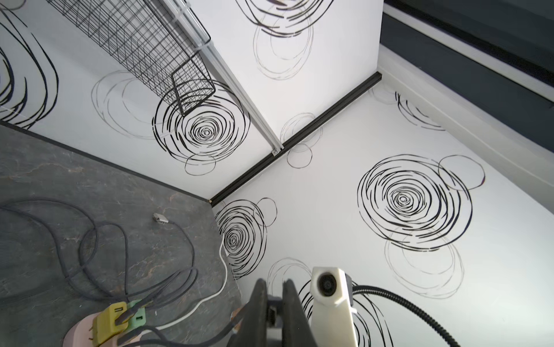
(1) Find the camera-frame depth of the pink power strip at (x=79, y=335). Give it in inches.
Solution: 11.7in
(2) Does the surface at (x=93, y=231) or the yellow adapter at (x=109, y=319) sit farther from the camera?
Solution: The surface at (x=93, y=231)
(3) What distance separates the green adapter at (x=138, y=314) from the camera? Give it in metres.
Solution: 0.337m
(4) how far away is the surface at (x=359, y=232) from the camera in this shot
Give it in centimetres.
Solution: 68.9cm
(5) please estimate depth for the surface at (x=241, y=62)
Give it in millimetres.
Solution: 557mm
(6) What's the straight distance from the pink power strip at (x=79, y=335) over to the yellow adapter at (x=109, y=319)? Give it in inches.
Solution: 1.8in
